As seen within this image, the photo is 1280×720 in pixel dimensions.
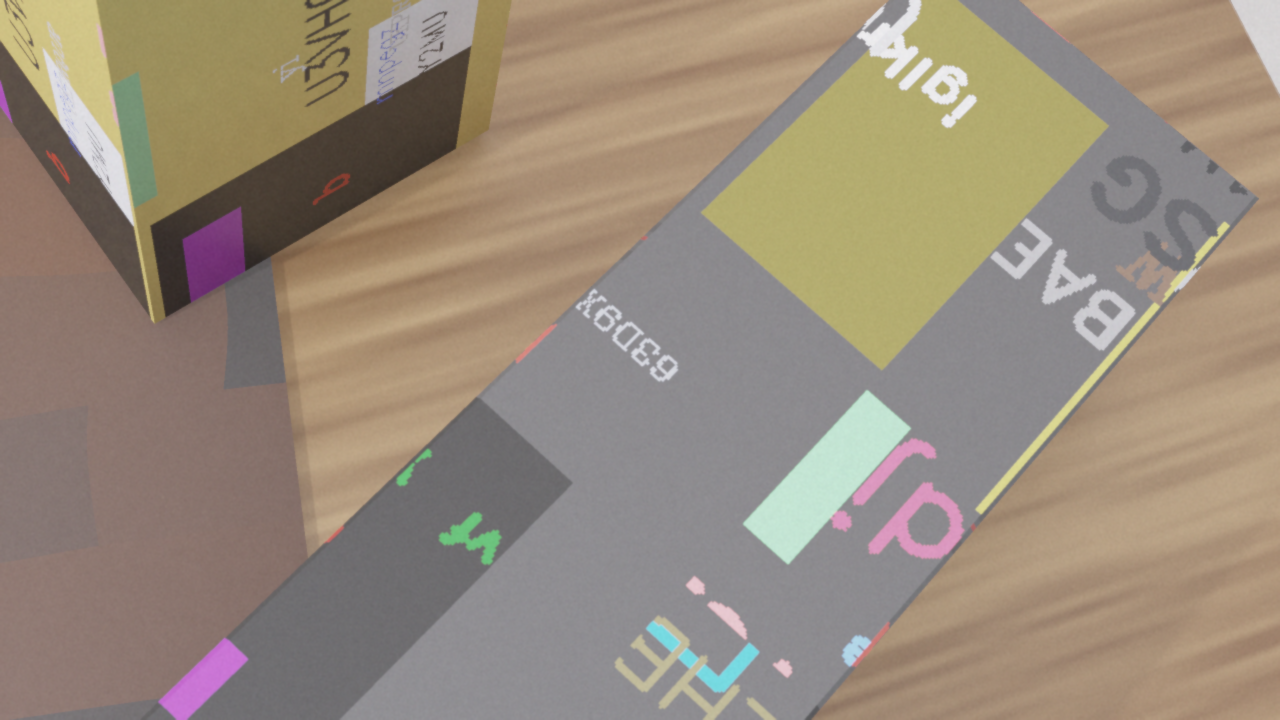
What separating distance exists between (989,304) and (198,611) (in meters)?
0.143

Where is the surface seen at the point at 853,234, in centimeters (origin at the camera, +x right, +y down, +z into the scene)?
(3.4, -2.0, 30.5)

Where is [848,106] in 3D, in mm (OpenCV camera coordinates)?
(34, -41, 314)

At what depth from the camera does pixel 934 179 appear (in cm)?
31.1

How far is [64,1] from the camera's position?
0.878 feet

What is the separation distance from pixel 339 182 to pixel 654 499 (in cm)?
10.2

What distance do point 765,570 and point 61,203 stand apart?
157mm

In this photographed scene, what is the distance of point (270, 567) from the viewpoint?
33.7 centimetres

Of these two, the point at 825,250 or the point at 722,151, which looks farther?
the point at 722,151

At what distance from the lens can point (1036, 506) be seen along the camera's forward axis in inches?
14.44

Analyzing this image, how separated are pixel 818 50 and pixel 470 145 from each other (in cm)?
7.6

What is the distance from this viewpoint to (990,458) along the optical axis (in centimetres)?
29.4

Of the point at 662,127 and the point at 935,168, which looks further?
the point at 662,127

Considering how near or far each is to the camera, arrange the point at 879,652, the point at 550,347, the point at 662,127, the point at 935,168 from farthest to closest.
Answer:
the point at 662,127 > the point at 879,652 > the point at 935,168 > the point at 550,347

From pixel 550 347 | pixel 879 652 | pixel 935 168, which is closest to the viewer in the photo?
pixel 550 347

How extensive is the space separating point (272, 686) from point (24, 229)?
128mm

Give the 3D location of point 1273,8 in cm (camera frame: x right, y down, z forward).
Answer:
(49.1, -27.3, 150.7)

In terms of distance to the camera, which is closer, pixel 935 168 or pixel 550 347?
pixel 550 347

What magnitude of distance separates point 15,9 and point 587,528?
0.120 meters

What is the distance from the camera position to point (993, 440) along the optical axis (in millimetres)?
295

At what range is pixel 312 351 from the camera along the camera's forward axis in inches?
14.00

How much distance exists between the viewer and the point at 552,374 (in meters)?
0.288

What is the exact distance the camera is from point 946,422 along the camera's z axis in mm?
295
